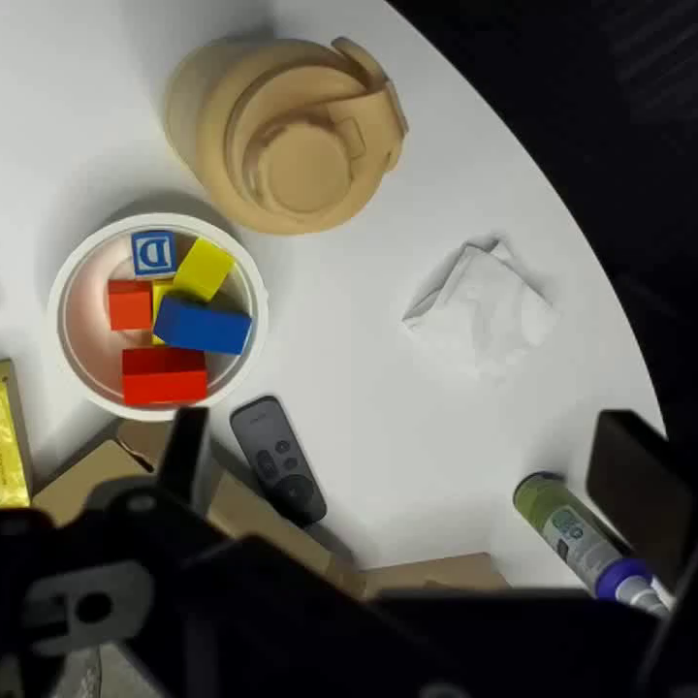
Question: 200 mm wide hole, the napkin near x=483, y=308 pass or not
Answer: Yes

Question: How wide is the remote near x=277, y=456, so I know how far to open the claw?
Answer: 48 mm

